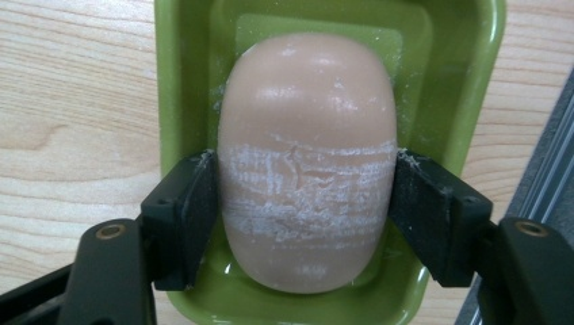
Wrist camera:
> Does the tan oval soap bar measure wider than 9 cm across?
A. Yes
B. No
B. No
> How much does the tan oval soap bar measure along its longest side?
A. 3.7 cm
B. 7.0 cm
B. 7.0 cm
> Depth reading at the tan oval soap bar?
A. 3.6 cm
B. 7.3 cm
B. 7.3 cm
